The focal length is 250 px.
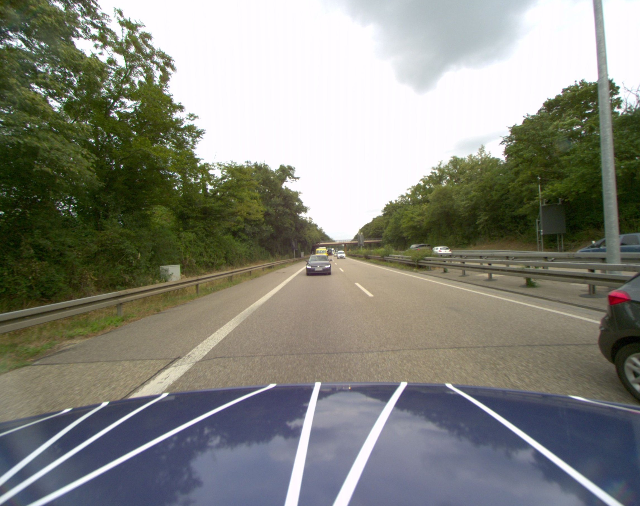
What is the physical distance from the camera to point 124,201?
11662 mm

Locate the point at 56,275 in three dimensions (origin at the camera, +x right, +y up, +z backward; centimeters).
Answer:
(-817, -69, -784)

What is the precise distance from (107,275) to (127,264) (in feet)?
5.13

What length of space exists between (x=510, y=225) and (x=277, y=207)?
34.4m

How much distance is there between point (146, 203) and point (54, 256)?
565 cm

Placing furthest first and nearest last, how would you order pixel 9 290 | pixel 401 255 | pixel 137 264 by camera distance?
pixel 401 255 > pixel 137 264 > pixel 9 290

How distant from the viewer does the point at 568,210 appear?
2626 cm

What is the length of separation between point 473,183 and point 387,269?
34092mm

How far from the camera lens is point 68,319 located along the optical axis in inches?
196

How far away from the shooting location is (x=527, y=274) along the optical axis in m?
3.64

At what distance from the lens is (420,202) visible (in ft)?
215

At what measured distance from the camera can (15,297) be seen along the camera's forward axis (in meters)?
6.62

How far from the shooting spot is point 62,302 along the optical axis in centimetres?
753

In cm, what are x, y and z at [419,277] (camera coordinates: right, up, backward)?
(471, -116, -1200)

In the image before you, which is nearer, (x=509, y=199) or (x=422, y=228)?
(x=509, y=199)

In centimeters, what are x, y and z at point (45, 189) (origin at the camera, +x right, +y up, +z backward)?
(-808, 185, -748)

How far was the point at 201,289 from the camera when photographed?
38.0 feet

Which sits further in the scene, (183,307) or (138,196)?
(138,196)

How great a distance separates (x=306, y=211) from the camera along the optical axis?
48550 mm

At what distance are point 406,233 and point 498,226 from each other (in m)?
41.7

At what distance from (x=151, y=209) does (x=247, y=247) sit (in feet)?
51.0

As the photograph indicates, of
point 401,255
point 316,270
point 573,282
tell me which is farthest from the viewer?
point 401,255

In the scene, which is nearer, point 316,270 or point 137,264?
point 137,264
